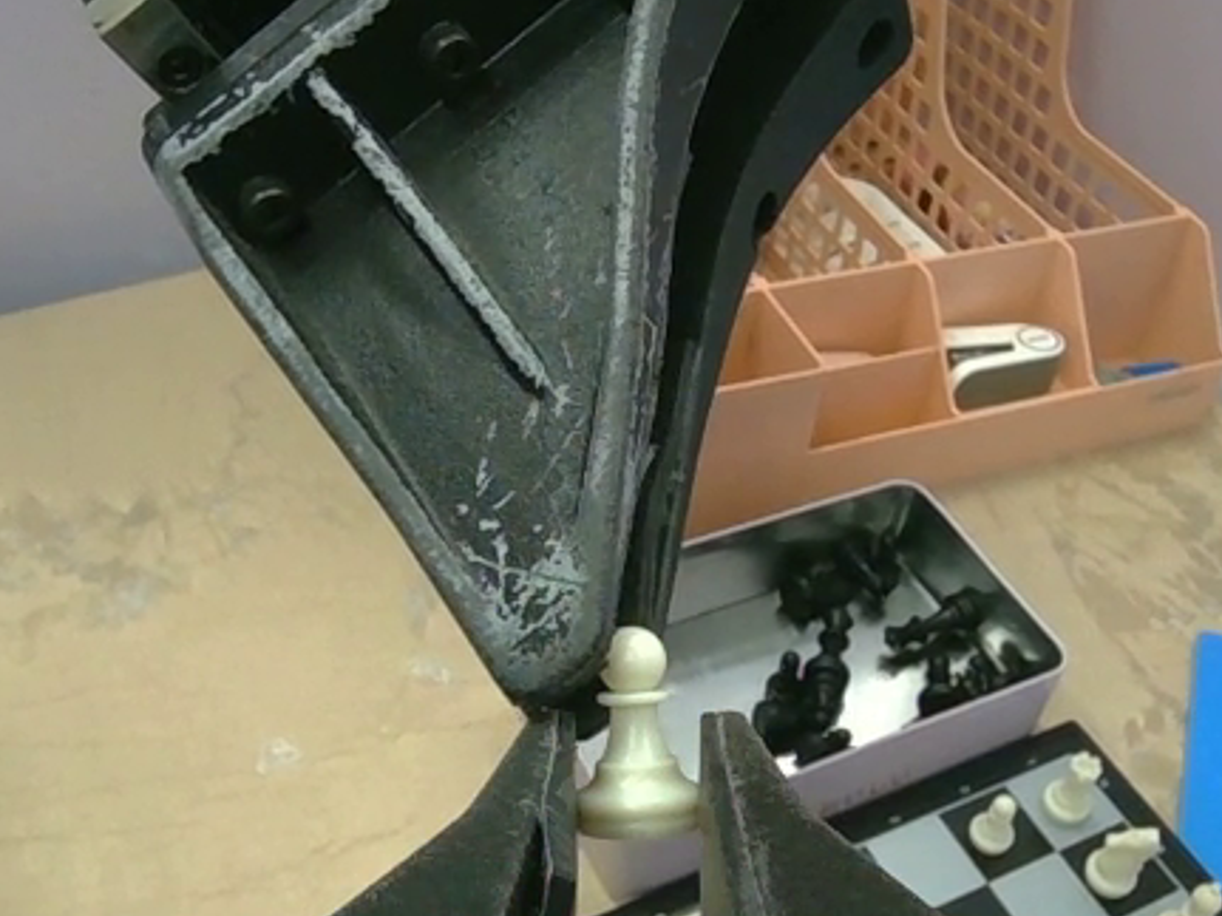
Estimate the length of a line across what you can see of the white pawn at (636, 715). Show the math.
Real size ≈ 2.5 cm
Endpoints: (636, 628), (636, 838)
Apparent size = 838 − 628 = 210 px
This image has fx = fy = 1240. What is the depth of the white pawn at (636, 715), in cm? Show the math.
Depth = focal length × real size ÷ apparent size = 1240 × 2.5 ÷ 210 = 14.8 cm
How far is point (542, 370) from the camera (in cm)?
14.4
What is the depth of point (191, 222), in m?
0.149
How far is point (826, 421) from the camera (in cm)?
55.6
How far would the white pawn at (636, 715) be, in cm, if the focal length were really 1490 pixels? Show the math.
Depth = focal length × real size ÷ apparent size = 1490 × 2.5 ÷ 210 = 17.7 cm
